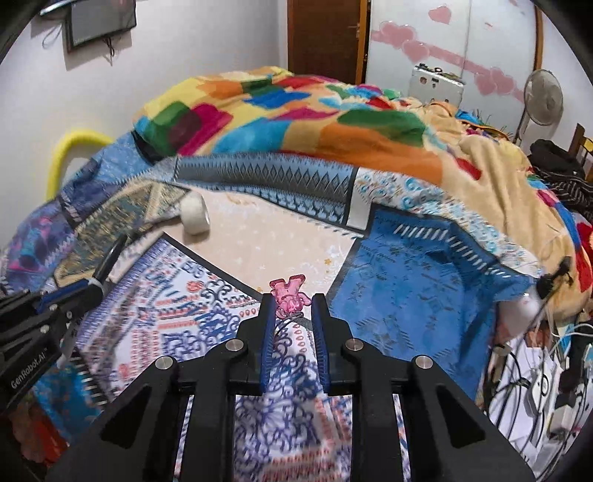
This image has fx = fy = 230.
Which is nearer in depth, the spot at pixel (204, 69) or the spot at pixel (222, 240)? spot at pixel (222, 240)
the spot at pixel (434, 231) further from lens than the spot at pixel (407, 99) No.
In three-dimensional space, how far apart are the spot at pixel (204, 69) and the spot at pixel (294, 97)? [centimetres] 129.8
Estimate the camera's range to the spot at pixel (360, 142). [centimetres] 28.2
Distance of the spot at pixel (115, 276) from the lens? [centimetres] 19.4
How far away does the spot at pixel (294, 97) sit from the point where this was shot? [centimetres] 49.4
